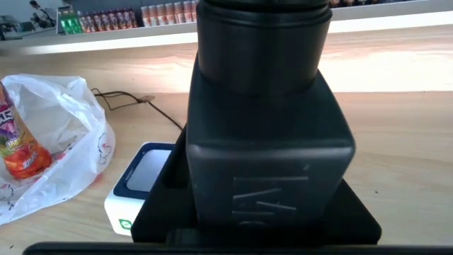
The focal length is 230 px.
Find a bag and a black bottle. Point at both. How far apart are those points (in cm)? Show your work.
Bag: at (71, 105), depth ≈ 42.4 cm
Black bottle: at (271, 147), depth ≈ 5.2 cm
Offset across the image ≈ 29.7 cm
Depth offset = 42.4 - 5.2 = 37.2 cm
Distance = √(offset across the image² + depth offset²) = √(29.7² + 37.2²) = 47.6 cm
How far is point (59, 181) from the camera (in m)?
0.343
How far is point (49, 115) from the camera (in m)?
0.500
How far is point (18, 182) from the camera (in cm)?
38.8
